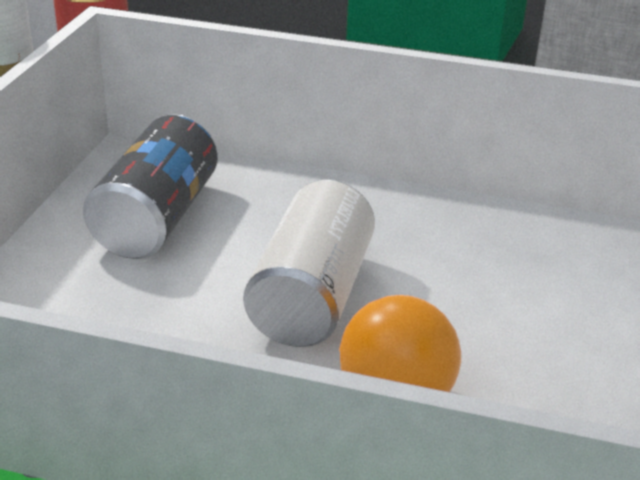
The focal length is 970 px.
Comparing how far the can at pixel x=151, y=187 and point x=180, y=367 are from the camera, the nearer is point x=180, y=367.
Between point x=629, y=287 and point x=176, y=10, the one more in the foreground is point x=629, y=287.
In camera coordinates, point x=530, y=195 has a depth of 0.825 meters.
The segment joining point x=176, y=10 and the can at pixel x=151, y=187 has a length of 2.828 meters.
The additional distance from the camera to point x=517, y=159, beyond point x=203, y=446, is 0.295 meters.
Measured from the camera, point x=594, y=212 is 0.817 meters away.
